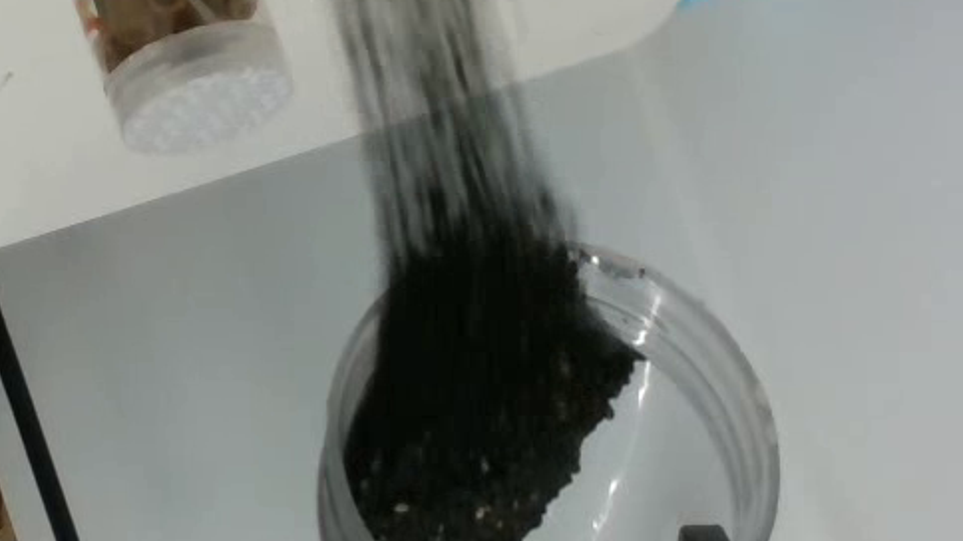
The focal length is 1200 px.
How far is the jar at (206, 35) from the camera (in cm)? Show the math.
Real size: about 5.9 cm
Opposite edges: (102, 71), (268, 14)
Size in the image = sqrt((268 - 102)^2 + (71 - 14)^2) = 176 px
Depth = focal length * real size / size in the image = 1200 * 5.9 / 176 = 40.2 cm
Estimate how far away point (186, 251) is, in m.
1.201
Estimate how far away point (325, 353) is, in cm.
119.1
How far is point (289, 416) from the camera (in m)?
1.193
